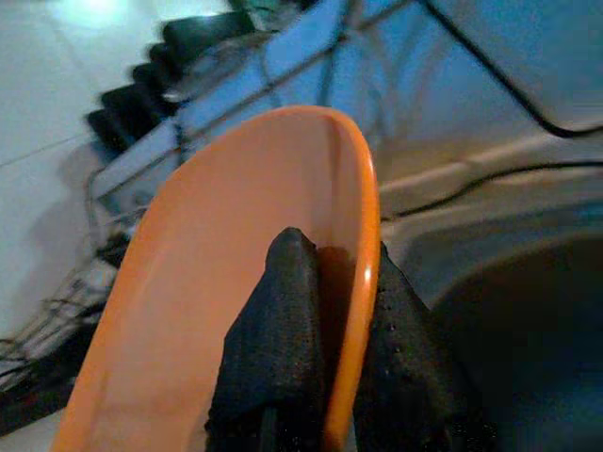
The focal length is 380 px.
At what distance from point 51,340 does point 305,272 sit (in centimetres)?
54.6

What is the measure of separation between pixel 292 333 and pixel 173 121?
1.702 ft

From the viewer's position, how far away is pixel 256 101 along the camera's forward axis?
441 millimetres

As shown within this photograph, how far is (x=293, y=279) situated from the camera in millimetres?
70

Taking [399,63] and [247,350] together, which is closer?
[247,350]

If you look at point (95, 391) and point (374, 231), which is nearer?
point (374, 231)

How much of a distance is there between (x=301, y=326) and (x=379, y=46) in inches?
13.11

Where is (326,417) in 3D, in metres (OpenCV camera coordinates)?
(0.004, 0.032, 0.061)

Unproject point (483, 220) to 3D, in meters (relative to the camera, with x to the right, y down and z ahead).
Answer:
(0.166, 0.001, 0.340)

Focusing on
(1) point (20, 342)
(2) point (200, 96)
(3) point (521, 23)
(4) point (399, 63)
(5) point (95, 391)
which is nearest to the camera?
(5) point (95, 391)

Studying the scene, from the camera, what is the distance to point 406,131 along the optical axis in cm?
37.7

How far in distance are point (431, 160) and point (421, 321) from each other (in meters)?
0.351

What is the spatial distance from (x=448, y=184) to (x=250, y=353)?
36.6 cm

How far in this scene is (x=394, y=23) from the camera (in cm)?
31.9

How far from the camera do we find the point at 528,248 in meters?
0.282

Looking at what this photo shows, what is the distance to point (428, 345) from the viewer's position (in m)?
0.061

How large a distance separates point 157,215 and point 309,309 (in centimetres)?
19.7

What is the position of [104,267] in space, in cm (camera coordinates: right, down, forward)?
(-33.2, 8.1, 62.1)

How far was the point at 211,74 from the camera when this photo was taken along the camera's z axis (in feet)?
1.356

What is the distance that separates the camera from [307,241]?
0.084m

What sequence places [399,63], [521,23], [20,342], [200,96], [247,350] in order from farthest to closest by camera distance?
[20,342], [200,96], [399,63], [521,23], [247,350]

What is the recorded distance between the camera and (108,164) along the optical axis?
733 mm

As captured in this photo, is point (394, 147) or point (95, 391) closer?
point (95, 391)
